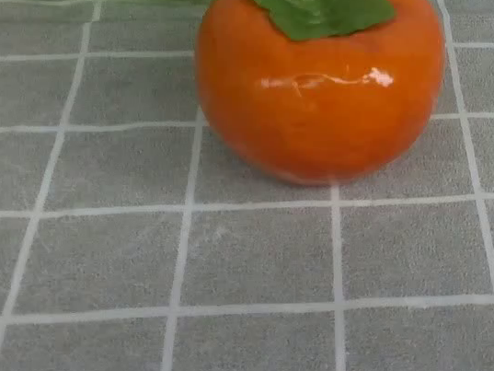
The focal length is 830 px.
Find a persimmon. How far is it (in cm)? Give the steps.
Position in the image: (317, 76)
Opposite edges: (197, 78), (445, 53)
Size in the image = sqrt((445 - 197)^2 + (78 - 53)^2) = 249 px
Actual size ≈ 7.8 cm
Distance = focal length * actual size / size in the image = 830 * 7.8 / 249 = 26.0 cm
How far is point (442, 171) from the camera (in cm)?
28.5
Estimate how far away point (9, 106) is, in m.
0.306
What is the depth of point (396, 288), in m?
0.251
